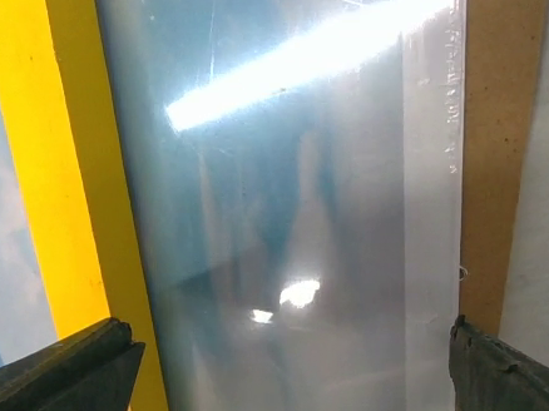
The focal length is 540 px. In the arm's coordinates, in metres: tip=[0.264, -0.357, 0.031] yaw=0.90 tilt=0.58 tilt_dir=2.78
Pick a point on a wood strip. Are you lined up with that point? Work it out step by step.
Wood strip: at (507, 3)
Spot straight below the gripper: (299, 311)
Offset right in the picture ~ 0.050 m
Offset up in the picture ~ 0.082 m
Picture right, in the arm's axes = (cos(yaw), sin(yaw)) = (cos(0.90), sin(0.90)) = (0.622, 0.783)
Picture up, in the arm's axes = (-sin(yaw), cos(yaw)) = (-0.783, 0.622)
Move = offset right * picture right + offset up * picture up = 0.050 * (0.622, 0.783) + 0.082 * (-0.783, 0.622) = (-0.033, 0.090) m
Target = tip + move = (0.264, -0.357) + (-0.033, 0.090) = (0.231, -0.267) m
Length of the move = sqrt((-0.033)**2 + 0.090**2) = 0.096 m
Lined up (within 0.02 m)? 0.096 >= 0.02, so no
